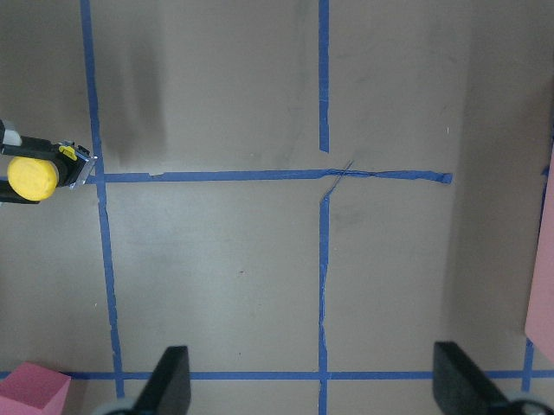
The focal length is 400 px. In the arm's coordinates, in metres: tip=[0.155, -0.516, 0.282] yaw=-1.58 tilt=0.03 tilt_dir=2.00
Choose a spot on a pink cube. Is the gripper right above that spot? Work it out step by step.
Pink cube: pixel (35, 389)
Going straight down, the gripper lands at: (297, 232)
Error right in the image ≈ -0.289 m
Error up in the image ≈ -0.166 m
Image right, in the arm's axes = (cos(yaw), sin(yaw)) = (cos(-1.58), sin(-1.58)) = (-0.009, -1.000)
Image up, in the arm's axes = (-sin(yaw), cos(yaw)) = (1.000, -0.009)
Move = error right × image right + error up × image up = -0.289 × (-0.009, -1.000) + (-0.166) × (1.000, -0.009) = (-0.163, 0.290) m
New position = tip + move = (0.155, -0.516) + (-0.163, 0.290) = (-0.008, -0.226) m
Distance to move = √((-0.163)² + 0.290²) = 0.333 m
Lined up (within 0.02 m)? 0.333 ≥ 0.02, so no
